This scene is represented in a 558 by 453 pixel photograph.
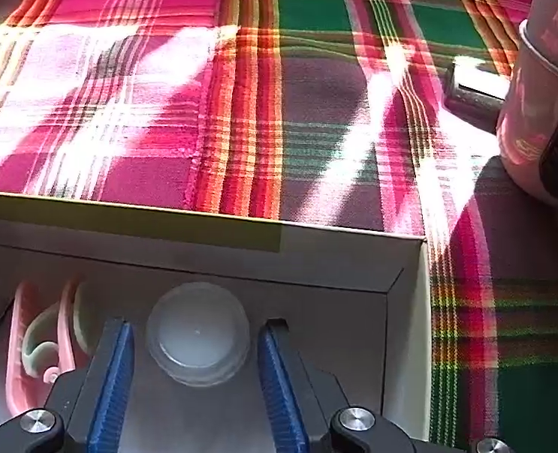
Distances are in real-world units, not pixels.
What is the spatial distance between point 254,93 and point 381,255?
0.326ft

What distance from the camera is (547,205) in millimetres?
166

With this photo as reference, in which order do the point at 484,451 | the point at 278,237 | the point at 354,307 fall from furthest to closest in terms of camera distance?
the point at 354,307 → the point at 278,237 → the point at 484,451

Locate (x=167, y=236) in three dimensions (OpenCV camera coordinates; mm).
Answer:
(-31, 3, 125)

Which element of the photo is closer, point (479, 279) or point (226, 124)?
point (479, 279)

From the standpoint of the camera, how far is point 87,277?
14.0 cm

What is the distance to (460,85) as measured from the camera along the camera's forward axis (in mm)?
188

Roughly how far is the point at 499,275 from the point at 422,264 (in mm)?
59

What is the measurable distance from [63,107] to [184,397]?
5.34 inches

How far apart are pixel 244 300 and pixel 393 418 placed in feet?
0.187

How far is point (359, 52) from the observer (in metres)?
0.206

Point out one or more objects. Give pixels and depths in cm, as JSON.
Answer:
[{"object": "small translucent round plastic cap", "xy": [199, 343], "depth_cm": 11.4}]

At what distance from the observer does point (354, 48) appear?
20.8 cm

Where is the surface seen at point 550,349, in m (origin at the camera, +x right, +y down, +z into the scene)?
(0.097, 0.042, 0.138)

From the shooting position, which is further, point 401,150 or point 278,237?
point 401,150

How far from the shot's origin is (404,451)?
74 millimetres

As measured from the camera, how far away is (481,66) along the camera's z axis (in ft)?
0.685

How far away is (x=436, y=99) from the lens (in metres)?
0.193
